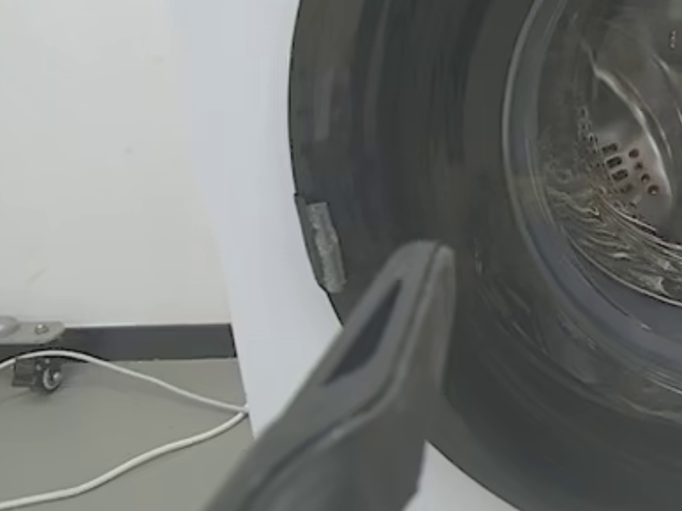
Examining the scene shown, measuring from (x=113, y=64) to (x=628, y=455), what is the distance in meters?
0.849

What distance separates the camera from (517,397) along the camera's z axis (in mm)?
461

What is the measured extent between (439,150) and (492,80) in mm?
43

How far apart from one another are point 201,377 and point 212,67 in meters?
0.850

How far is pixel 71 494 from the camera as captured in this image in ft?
3.506

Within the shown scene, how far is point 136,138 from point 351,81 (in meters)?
0.804

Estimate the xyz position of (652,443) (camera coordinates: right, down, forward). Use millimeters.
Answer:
(167, 107, 463)

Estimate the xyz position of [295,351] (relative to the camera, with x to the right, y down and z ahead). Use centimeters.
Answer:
(-2.3, 5.2, 50.7)

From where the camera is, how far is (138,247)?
4.072 ft

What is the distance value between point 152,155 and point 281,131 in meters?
0.753

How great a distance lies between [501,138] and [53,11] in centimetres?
82.1

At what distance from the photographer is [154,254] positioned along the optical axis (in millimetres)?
1239

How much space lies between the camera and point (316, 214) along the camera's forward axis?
0.433m

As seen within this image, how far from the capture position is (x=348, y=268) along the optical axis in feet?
1.454

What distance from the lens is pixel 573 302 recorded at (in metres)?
0.475

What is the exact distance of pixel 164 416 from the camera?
1.179 meters

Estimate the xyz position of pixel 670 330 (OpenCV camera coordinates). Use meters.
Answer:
(0.188, 0.047, 0.488)

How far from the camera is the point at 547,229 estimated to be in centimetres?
46.1
